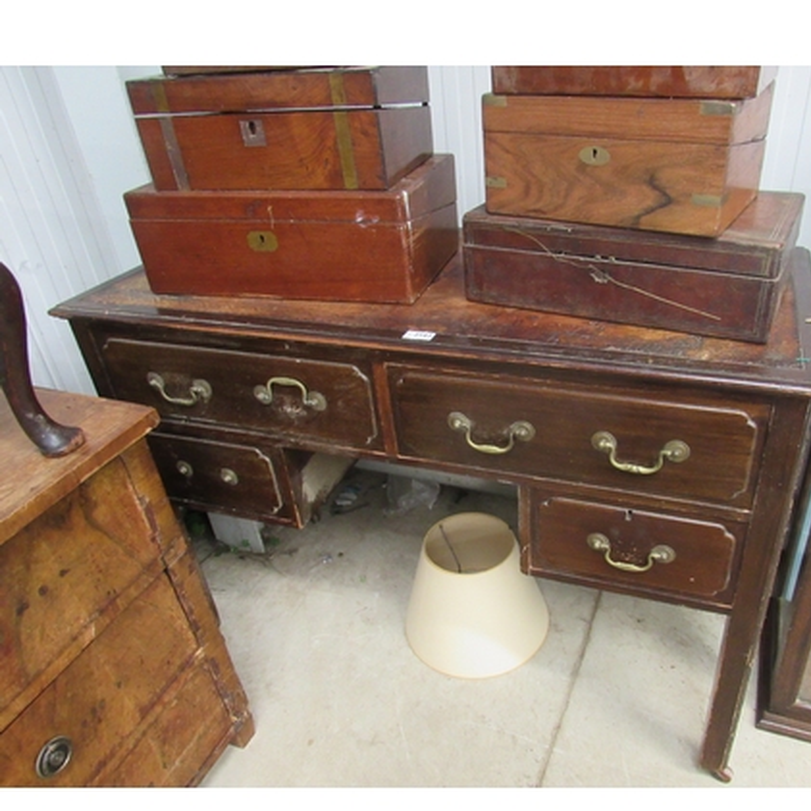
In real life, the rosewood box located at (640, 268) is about 0.45 m long.
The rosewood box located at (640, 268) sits 1.26 m from the camera.
